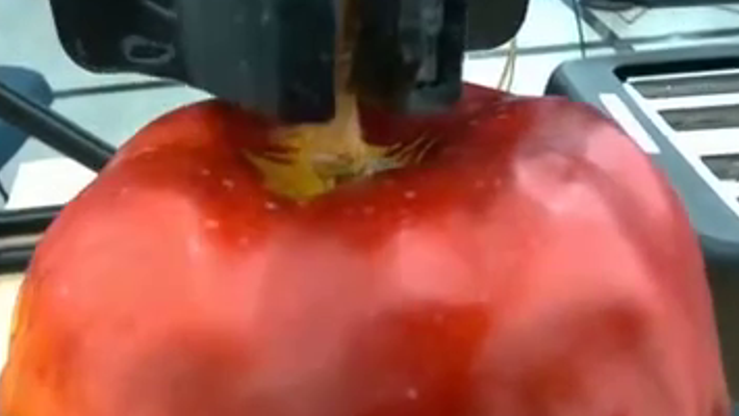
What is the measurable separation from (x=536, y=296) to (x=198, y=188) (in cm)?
3.2

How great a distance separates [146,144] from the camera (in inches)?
2.74

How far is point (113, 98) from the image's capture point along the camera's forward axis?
2564 millimetres

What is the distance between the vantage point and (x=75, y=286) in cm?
5.6

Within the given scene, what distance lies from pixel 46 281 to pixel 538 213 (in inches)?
1.76

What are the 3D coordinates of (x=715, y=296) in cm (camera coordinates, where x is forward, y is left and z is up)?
(38.3, -18.4, -4.8)

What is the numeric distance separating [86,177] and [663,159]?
54.1cm

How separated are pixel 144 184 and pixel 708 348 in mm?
57

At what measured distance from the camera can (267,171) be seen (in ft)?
0.22

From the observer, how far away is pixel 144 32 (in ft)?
0.34

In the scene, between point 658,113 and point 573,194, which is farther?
point 658,113

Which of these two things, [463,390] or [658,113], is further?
[658,113]

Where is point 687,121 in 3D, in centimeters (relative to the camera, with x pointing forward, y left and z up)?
(49.5, -21.7, 5.8)

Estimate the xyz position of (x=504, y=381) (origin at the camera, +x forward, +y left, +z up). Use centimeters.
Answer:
(5.5, -1.1, -1.4)

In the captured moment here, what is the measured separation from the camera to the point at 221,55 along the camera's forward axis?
60mm

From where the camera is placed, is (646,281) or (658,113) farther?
(658,113)

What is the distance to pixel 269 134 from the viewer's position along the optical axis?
70 millimetres

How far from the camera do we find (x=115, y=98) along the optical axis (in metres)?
2.56

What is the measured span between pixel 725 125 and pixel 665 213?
47.0 cm

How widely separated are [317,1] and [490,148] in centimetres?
3.0

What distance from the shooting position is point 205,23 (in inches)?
2.47
